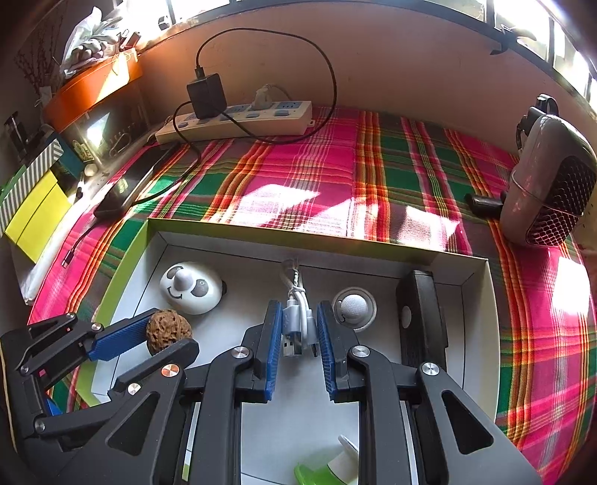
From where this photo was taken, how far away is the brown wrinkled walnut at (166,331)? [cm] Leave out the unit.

10.8

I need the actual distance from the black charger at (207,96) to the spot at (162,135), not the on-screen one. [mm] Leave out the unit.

105

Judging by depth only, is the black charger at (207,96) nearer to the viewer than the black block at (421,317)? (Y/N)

N.

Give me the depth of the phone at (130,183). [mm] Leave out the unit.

235

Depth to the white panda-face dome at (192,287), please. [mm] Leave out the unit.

130

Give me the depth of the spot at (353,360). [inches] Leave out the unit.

2.9

